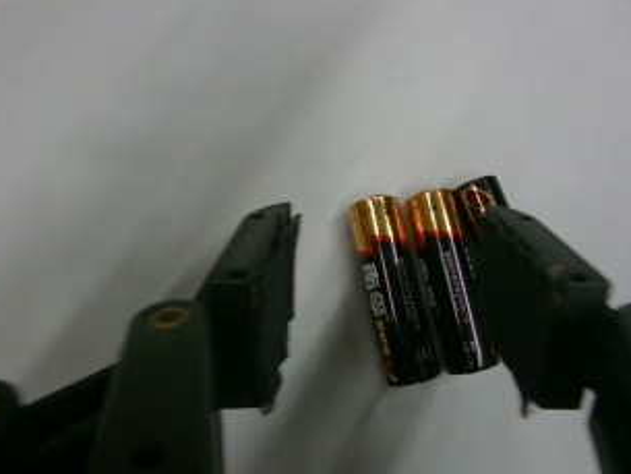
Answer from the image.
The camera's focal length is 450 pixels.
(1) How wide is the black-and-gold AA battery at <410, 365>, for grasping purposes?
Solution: ~0.013 m
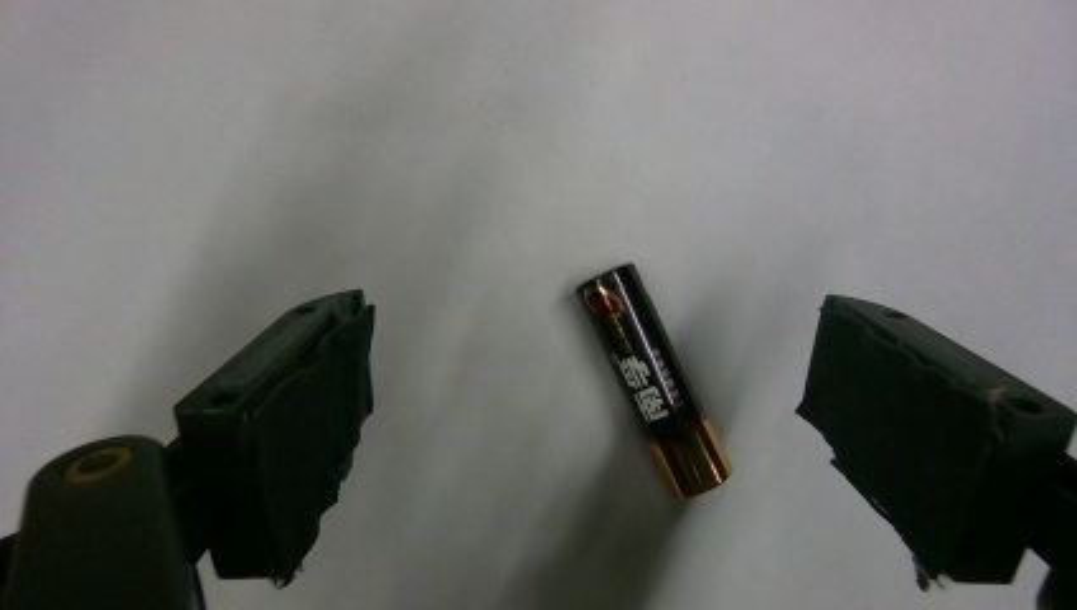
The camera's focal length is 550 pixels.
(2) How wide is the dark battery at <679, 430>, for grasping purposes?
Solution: ~0.012 m
